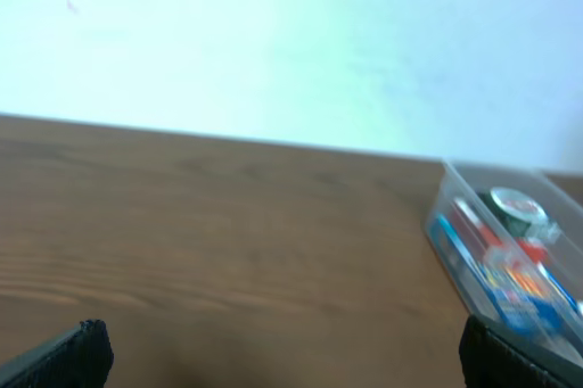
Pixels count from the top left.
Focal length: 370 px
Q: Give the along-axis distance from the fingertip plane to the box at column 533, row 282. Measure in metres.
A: Approx. 0.24 m.
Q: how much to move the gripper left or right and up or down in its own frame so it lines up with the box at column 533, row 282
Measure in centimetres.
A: The gripper should go 27 cm right and 17 cm down.
